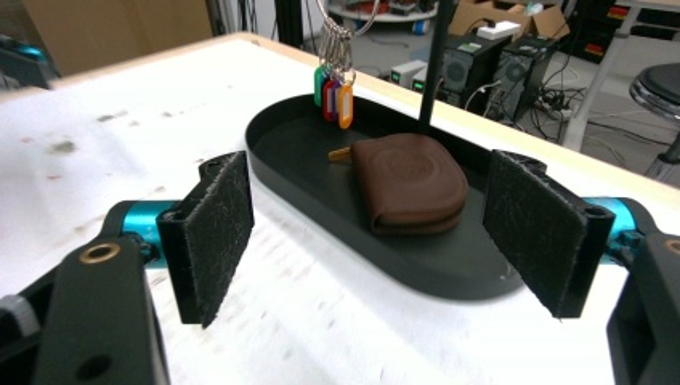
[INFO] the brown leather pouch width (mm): 86
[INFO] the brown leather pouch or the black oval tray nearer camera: brown leather pouch
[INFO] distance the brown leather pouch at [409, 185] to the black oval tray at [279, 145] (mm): 157
